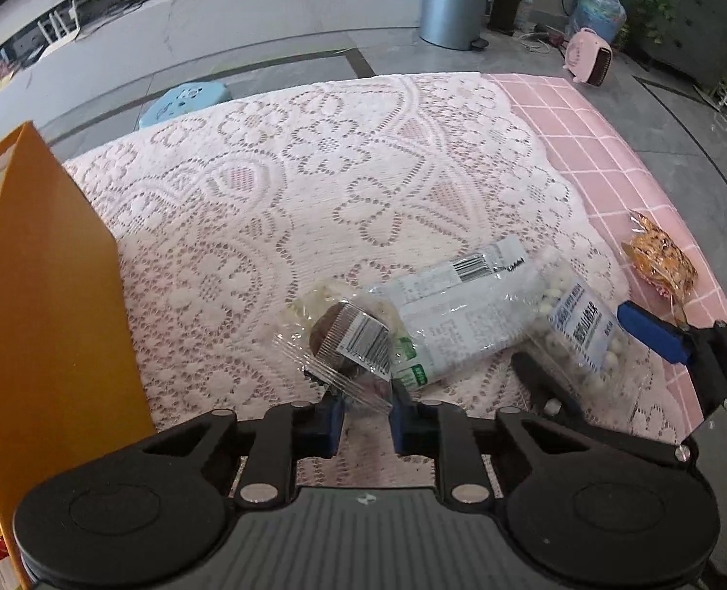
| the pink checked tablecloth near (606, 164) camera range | 270 mm |
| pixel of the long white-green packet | (453, 318) |
